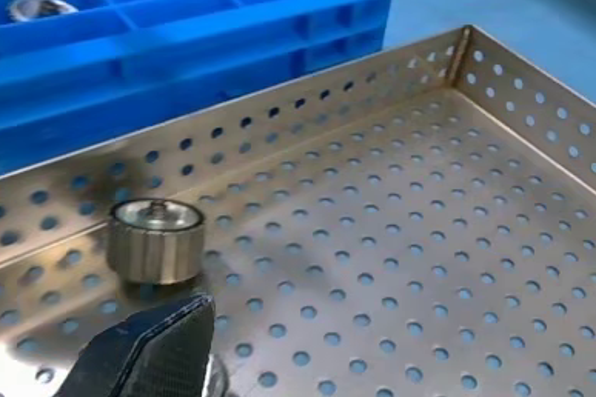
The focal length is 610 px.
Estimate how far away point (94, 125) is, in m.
0.250
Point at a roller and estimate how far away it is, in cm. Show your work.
Location: (34, 6)
Endpoints: (8, 12), (64, 1)
Size in pixels = √((64 - 8)² + (12 - 1)²) = 57 px
Real size ≈ 2.6 cm
Depth = focal length · real size / size in pixels = 610 · 2.6 / 57 = 27.8 cm
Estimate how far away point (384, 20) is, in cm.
32.2
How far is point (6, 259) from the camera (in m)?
0.229
